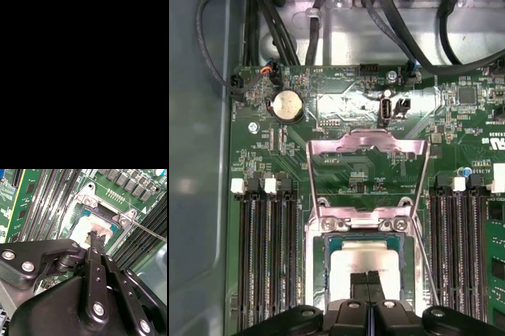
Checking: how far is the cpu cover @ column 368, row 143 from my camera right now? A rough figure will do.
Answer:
18 cm or so.
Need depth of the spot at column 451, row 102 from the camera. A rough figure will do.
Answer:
Estimated at 19 cm.
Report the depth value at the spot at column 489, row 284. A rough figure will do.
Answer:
I'd say 17 cm.
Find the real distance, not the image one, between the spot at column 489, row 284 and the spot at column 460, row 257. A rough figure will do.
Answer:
~2 cm
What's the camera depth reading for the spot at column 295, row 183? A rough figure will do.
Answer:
About 19 cm.
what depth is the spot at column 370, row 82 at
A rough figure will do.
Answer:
Somewhere near 19 cm.
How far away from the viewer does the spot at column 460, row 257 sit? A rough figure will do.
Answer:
The spot at column 460, row 257 sits about 17 cm away.
